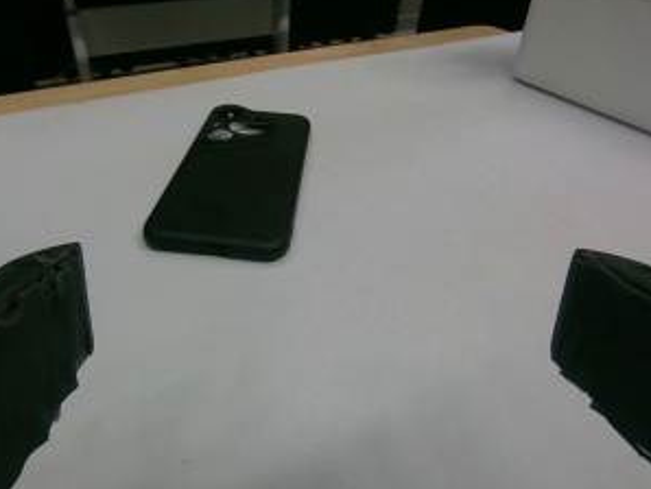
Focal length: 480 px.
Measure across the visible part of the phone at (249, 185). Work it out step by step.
Physical size ≈ 7.6 cm
Endpoints: (175, 173), (298, 193)
Apparent size = sqrt((298 - 175)^2 + (193 - 173)^2) = 125 px
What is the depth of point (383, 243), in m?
0.26
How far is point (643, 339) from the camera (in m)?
0.07
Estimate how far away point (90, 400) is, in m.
0.18
